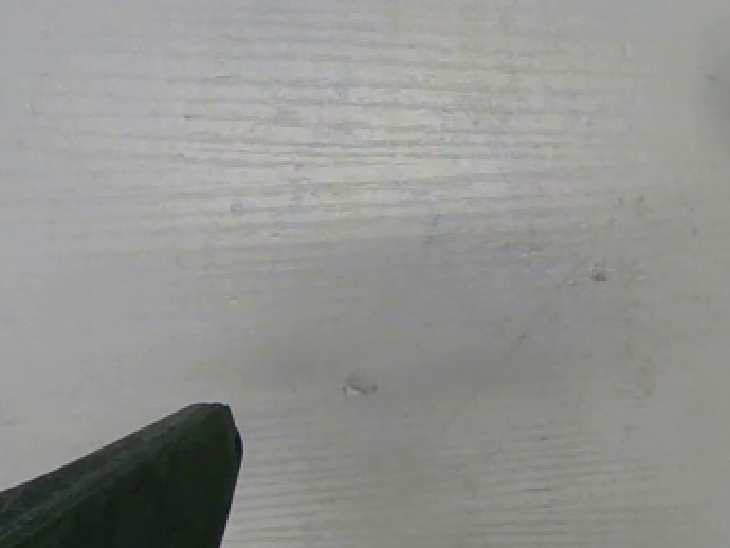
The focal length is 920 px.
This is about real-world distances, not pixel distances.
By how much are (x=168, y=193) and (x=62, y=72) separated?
0.127 feet

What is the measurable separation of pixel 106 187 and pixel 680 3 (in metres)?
0.16

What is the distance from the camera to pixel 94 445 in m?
0.25

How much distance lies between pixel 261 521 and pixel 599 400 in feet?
0.32

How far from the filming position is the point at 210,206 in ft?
0.81

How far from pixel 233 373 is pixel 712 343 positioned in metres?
0.13

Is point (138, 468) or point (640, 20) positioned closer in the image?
point (138, 468)

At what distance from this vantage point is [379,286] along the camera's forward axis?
248 millimetres

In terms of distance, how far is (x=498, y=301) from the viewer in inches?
9.72

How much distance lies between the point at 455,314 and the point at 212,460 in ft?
0.38

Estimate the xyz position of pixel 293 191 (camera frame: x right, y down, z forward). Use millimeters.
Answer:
(-17, -21, 248)

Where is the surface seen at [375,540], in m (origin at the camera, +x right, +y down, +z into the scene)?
(0.003, 0.073, 0.251)

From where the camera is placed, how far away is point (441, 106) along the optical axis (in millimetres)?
245

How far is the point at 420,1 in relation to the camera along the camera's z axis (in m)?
0.24

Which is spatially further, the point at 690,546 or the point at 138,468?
the point at 690,546

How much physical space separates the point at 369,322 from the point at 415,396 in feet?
0.08

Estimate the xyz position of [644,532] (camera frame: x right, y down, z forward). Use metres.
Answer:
(0.079, 0.073, 0.248)

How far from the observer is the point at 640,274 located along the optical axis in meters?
0.24

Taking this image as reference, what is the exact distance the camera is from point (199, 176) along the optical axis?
24.8 cm

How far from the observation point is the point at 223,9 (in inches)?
9.70
